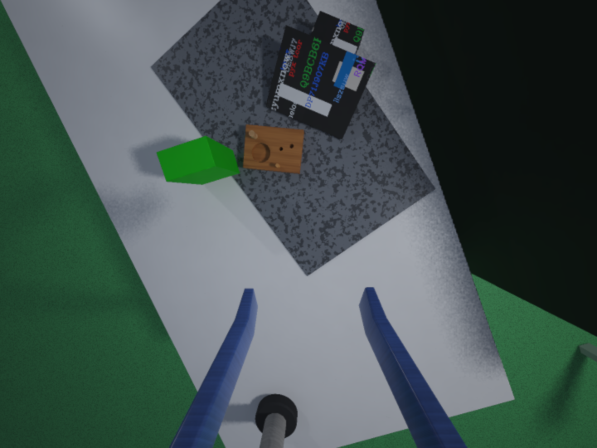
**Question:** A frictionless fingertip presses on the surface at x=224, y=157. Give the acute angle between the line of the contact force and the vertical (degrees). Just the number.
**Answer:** 90

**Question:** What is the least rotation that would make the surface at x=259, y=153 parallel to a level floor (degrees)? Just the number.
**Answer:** 0

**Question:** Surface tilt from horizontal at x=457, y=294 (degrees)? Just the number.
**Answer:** 0

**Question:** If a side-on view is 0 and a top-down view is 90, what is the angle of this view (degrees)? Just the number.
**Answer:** 81

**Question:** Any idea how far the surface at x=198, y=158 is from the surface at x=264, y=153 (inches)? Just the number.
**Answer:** 5

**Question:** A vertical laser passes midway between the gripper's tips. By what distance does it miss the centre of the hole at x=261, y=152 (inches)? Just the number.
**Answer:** 7

